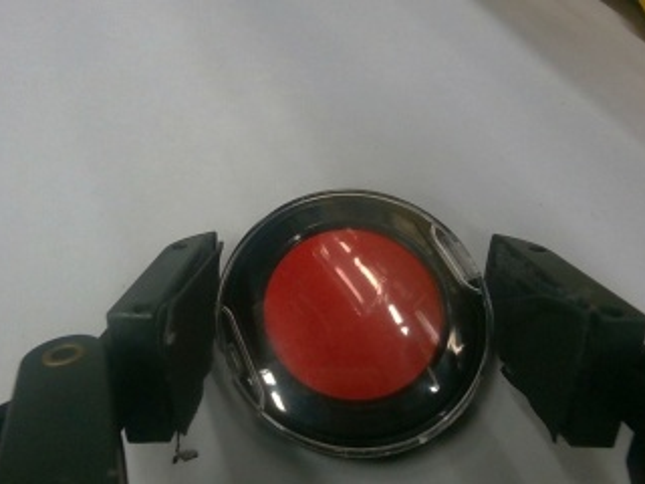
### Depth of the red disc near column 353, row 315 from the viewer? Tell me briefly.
The distance from the camera to the red disc near column 353, row 315 is 8.5 centimetres.

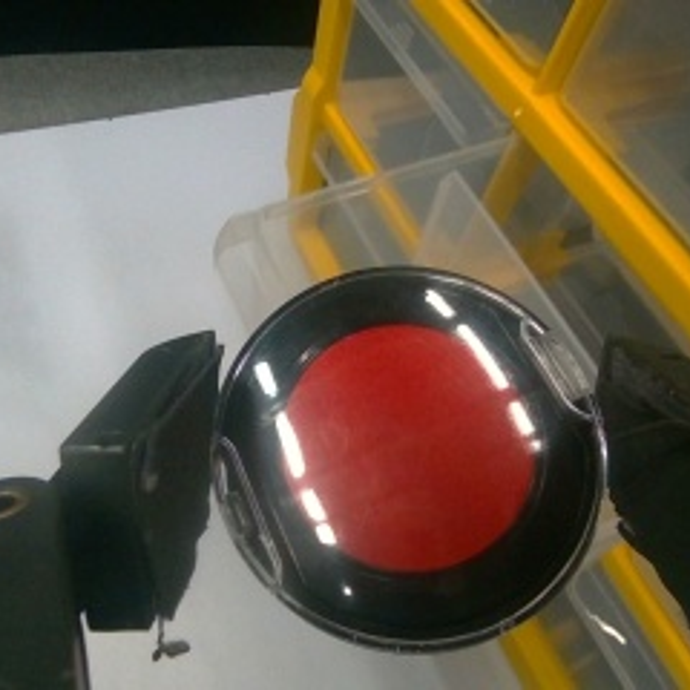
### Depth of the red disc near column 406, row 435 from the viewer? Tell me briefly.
The distance from the camera to the red disc near column 406, row 435 is 8.3 centimetres.

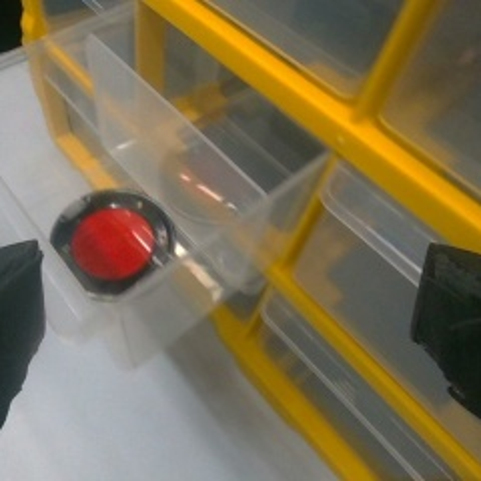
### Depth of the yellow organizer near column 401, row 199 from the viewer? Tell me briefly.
The distance from the camera to the yellow organizer near column 401, row 199 is 13.4 centimetres.

